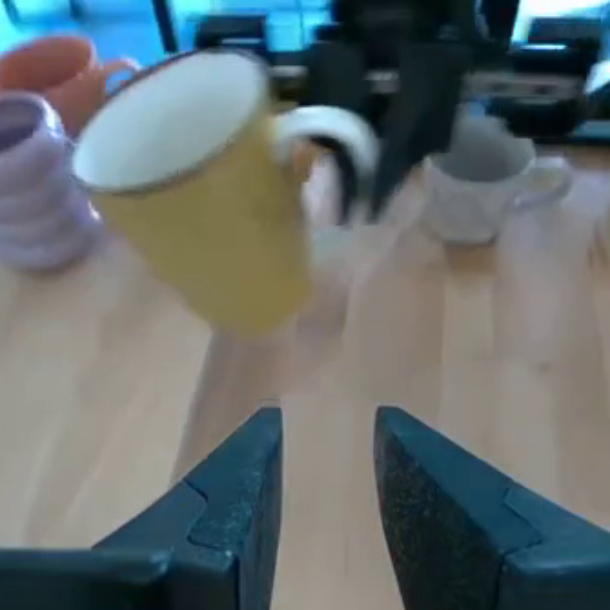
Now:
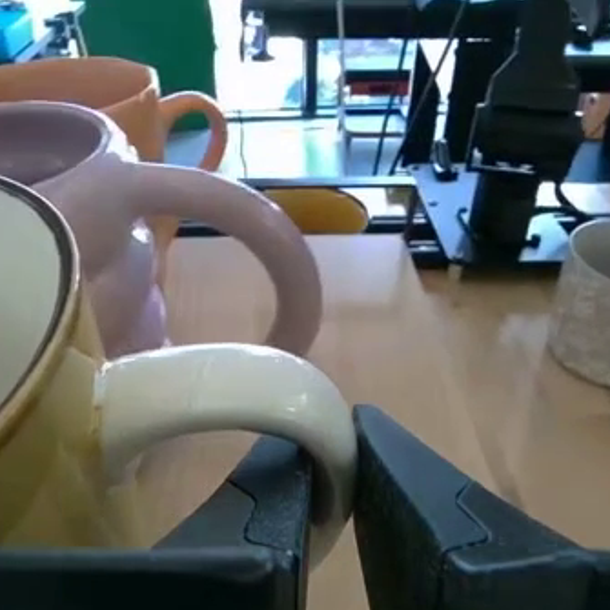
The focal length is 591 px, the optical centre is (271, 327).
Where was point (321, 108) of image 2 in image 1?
out of view
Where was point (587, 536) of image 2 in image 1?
[377, 332]
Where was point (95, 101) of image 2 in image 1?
[69, 69]
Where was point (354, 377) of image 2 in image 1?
hidden
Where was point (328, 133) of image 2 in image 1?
out of view
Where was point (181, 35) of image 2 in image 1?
out of view
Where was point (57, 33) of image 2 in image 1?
out of view
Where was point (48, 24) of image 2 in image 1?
out of view
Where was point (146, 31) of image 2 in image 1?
out of view
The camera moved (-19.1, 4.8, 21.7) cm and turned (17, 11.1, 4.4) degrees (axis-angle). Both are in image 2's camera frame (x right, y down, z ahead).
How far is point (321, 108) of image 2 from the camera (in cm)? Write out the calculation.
In image 1: out of view, so can't triangulate
Estimated depth ≈ 308.0 cm
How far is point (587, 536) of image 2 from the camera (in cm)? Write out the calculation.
In image 1: (377, 332)
Lens distortion: small
Without the rotation = (377, 332) rotated by (-17, -11.1, -4.4) degrees = (270, 508)
Disparity in x = 270 − 587 = -317 px
Pixels from centre = 270 − 271 = -1 px
Depth = (focal length × move right − pixels from centre × move ahead) ÷ disparity = (591 × (-19.1) − (-1) × 21.7) ÷ (-317) = (-11288.1 − (-21.7)) ÷ (-317) = -11266.4 ÷ (-317) = 35.5 cm
